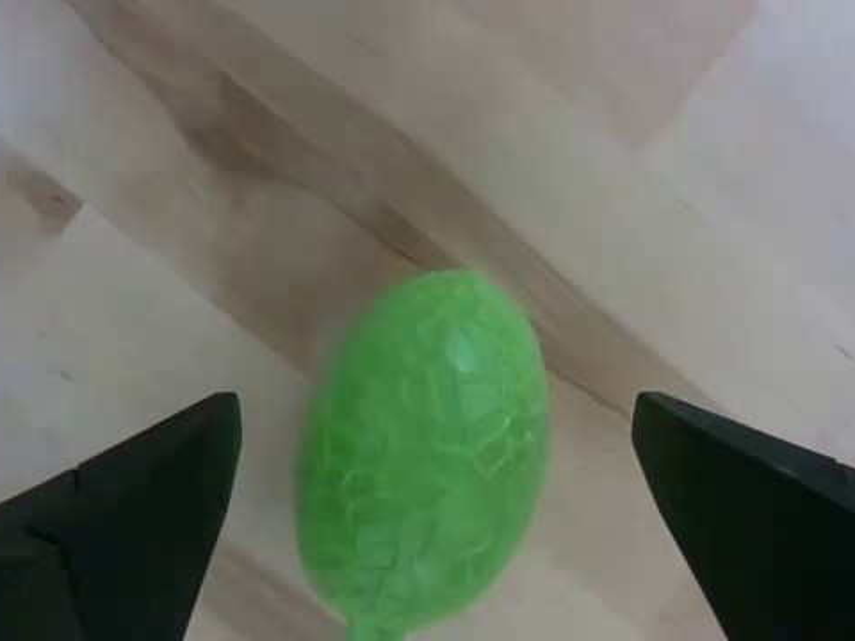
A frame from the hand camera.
Is the green bumpy fruit at (424,460) left or right of the gripper, and by how much? Report lengths in cm.
Answer:
Left by 0.7 cm.
